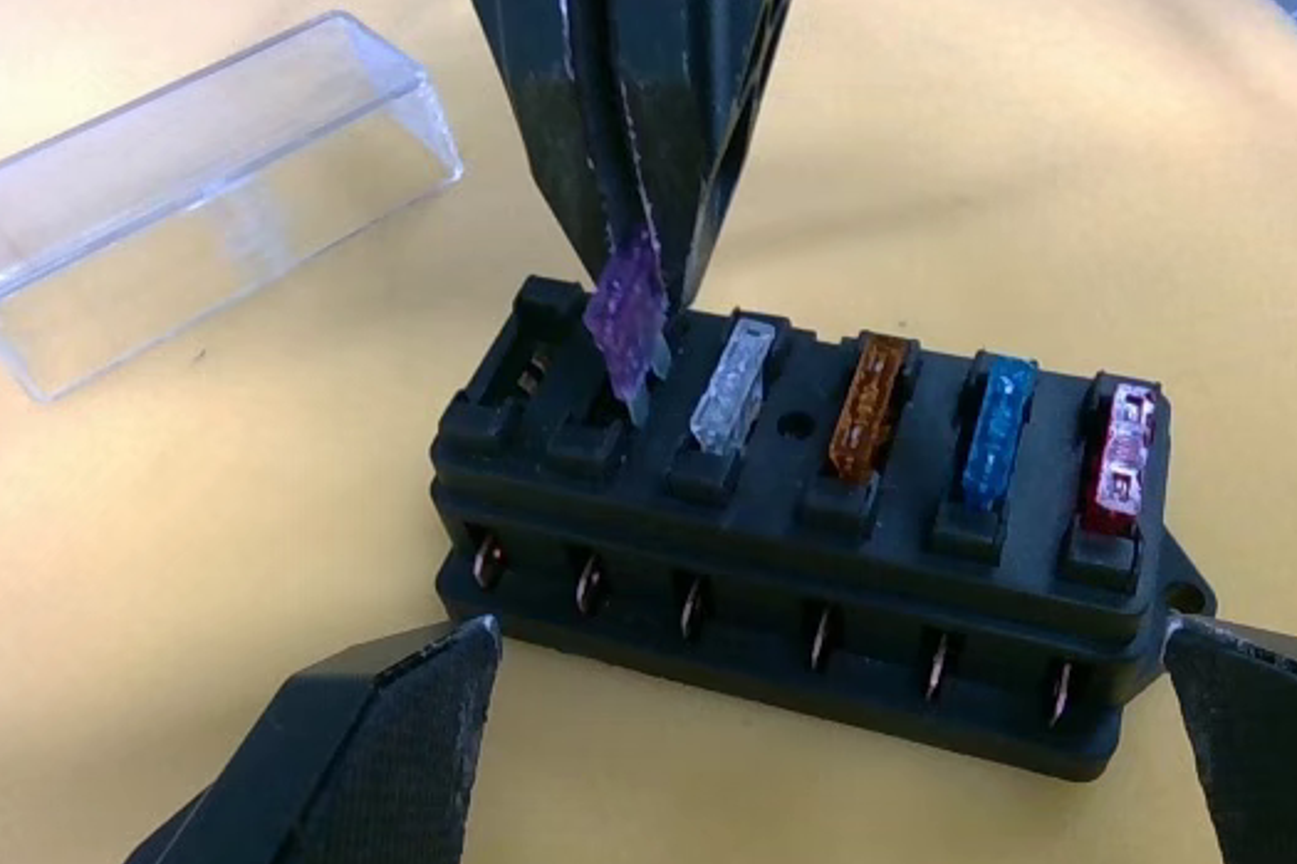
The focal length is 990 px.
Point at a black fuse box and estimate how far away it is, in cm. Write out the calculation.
Location: (897, 610)
Endpoints: (443, 416), (1212, 608)
Apparent span = √((1212 − 443)² + (608 − 416)²) = 793 px
True span ≈ 10.5 cm
Depth = focal length × true span / apparent span = 990 × 10.5 / 793 = 13.1 cm
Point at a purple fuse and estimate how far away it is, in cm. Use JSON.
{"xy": [627, 313], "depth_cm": 11.4}
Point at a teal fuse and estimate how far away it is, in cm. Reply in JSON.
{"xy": [1013, 377], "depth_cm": 12.7}
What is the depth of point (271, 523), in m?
0.155
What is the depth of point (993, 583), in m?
0.116
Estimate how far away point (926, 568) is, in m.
0.117
